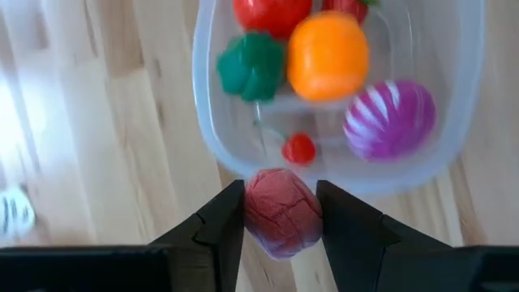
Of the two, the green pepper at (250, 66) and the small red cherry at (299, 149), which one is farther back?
small red cherry
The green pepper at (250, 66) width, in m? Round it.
0.04
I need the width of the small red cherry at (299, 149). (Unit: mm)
26
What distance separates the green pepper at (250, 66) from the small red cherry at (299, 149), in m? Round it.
0.07
